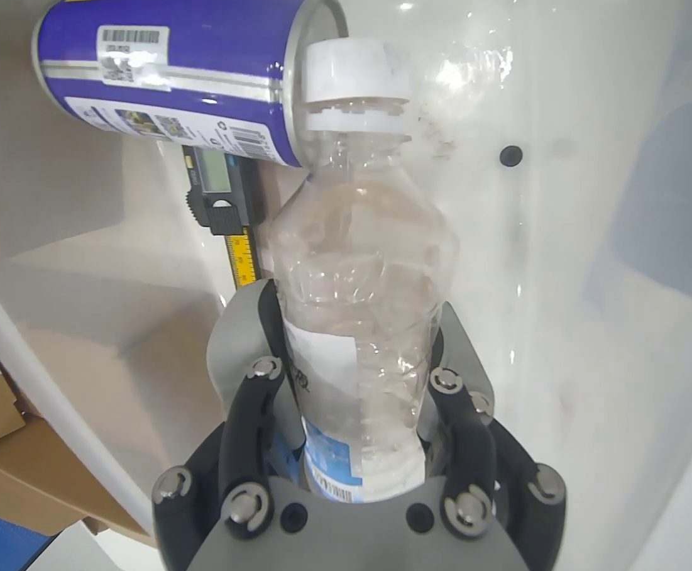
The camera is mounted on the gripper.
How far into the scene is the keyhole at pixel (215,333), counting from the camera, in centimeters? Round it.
Not in view
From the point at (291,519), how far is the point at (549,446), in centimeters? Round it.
Approximately 19cm
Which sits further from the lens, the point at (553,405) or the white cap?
The point at (553,405)
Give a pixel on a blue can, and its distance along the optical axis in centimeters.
(168,65), 9cm
